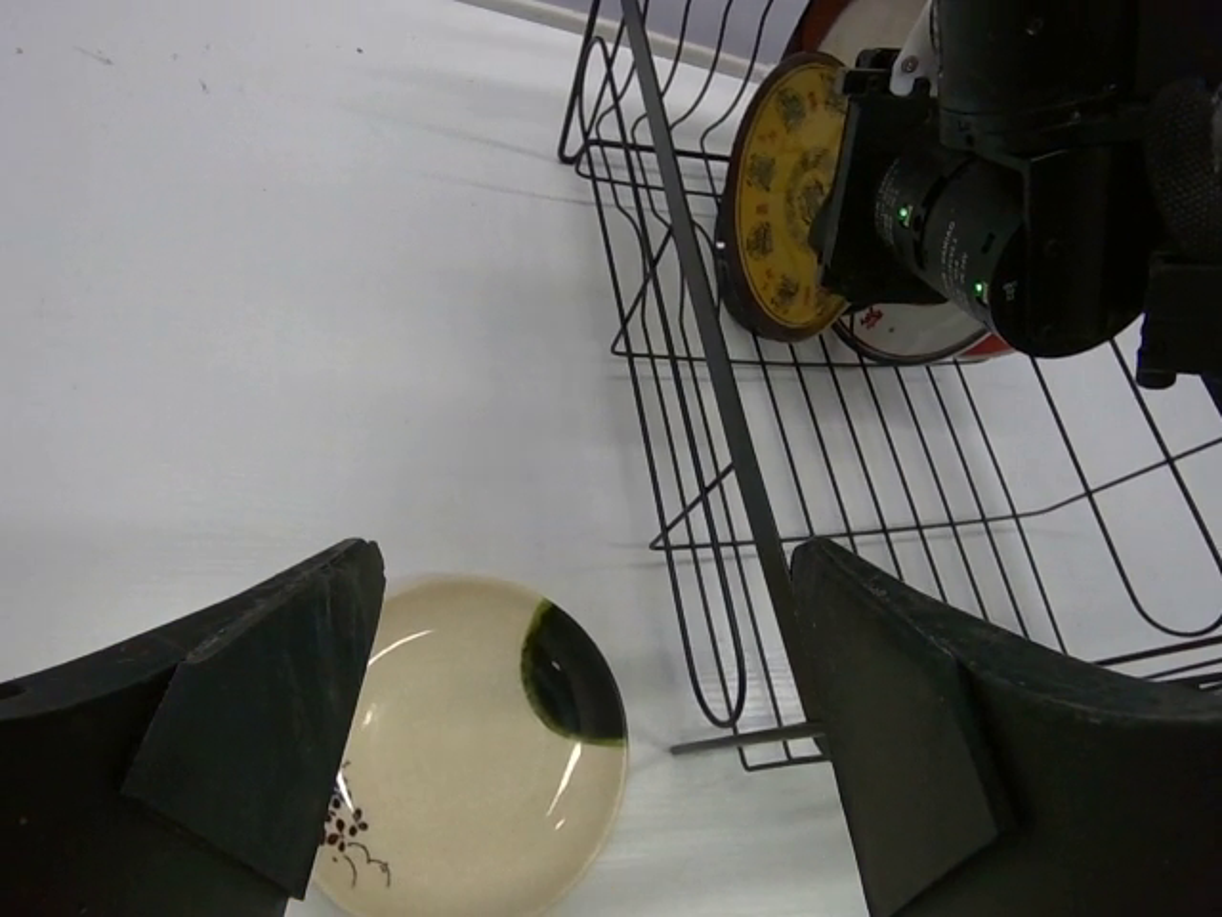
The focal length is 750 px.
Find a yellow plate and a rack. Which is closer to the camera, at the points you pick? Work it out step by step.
Yellow plate: pixel (787, 144), depth ≈ 42.7 cm
Rack: pixel (1037, 495), depth ≈ 52.5 cm
Depths: 42.7 < 52.5
Closer: yellow plate
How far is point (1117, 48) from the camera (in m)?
0.19
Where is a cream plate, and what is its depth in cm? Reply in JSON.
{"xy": [485, 759], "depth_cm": 33.9}
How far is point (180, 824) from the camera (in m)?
0.08
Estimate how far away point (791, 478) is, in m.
0.46
